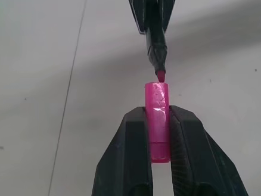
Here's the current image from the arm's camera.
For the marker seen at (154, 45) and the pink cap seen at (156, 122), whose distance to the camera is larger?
The marker sits farther back.
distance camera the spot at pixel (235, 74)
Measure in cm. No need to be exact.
Close to 26 cm.
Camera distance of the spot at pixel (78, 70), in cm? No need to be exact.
It's 35 cm away.
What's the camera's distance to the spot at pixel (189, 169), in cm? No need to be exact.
It's 6 cm away.
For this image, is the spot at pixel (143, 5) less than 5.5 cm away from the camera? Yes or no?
no
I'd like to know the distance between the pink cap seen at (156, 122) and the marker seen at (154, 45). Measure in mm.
41 mm
